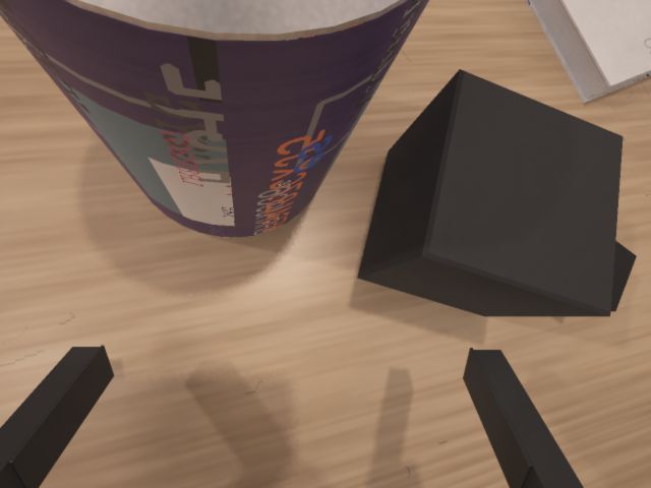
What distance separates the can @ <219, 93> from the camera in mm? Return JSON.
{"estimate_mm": 47}

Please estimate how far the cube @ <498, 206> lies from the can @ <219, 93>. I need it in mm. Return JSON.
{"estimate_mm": 80}

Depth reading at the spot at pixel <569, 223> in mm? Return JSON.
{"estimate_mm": 103}

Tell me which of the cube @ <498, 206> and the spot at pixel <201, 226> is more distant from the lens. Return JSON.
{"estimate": "spot at pixel <201, 226>"}

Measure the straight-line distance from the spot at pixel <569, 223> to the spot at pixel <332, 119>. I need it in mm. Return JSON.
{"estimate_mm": 78}

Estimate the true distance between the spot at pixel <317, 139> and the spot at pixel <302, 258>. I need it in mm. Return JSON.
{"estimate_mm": 77}

